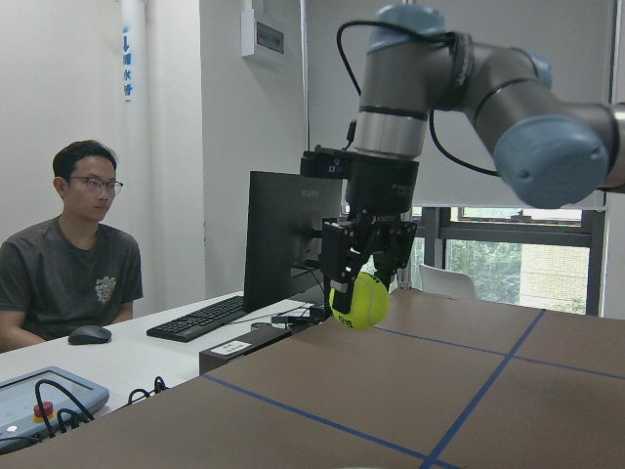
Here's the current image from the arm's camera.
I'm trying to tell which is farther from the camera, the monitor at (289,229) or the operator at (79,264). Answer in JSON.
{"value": "operator"}
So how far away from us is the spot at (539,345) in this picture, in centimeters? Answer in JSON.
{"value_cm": 89.6}
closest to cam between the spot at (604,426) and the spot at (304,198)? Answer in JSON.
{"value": "spot at (604,426)"}
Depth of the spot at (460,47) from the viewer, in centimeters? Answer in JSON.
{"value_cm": 45.7}
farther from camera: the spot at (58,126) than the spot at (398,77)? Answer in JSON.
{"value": true}
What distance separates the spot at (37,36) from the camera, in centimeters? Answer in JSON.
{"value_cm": 202.1}
